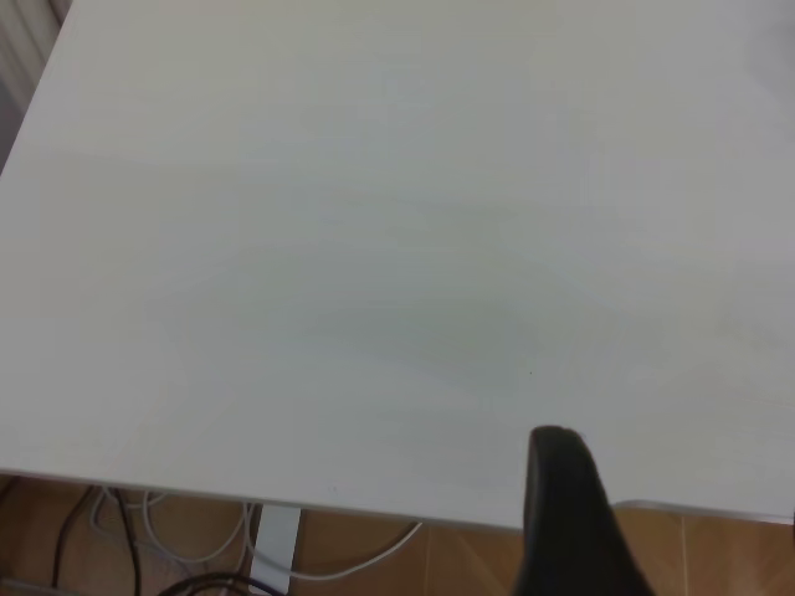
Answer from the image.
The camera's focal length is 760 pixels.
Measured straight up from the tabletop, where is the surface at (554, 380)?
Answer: 0.000 m.
